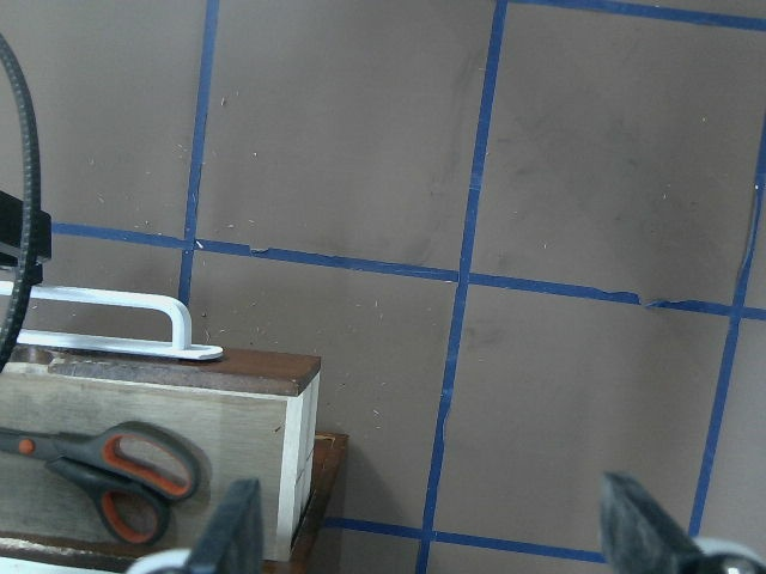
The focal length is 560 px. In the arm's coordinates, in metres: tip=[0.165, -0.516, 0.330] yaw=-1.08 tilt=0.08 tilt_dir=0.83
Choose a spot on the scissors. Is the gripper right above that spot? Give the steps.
Scissors: at (134, 469)
Going straight down, the gripper lands at: (413, 344)
Offset right in the picture ≈ -0.161 m
Offset up in the picture ≈ -0.045 m
Picture right, in the arm's axes = (cos(yaw), sin(yaw)) = (cos(-1.08), sin(-1.08)) = (0.471, -0.882)
Picture up, in the arm's axes = (-sin(yaw), cos(yaw)) = (0.882, 0.471)
Move = offset right × picture right + offset up × picture up = -0.161 × (0.471, -0.882) + (-0.045) × (0.882, 0.471) = (-0.116, 0.121) m
New position = tip + move = (0.165, -0.516) + (-0.116, 0.121) = (0.049, -0.395) m
Distance to move = √((-0.116)² + 0.121²) = 0.168 m
Lined up (within 0.02 m)? 0.168 ≥ 0.02, so no
